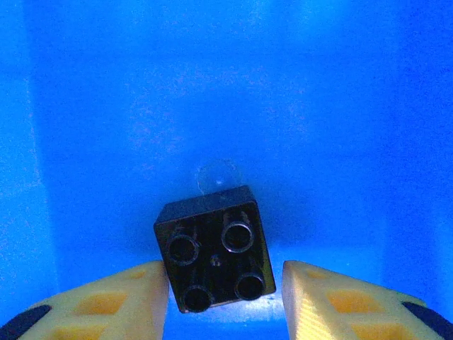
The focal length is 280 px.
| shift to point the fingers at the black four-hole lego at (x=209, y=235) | left 0.005 m / up 0.019 m |
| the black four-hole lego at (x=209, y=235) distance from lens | 0.082 m |
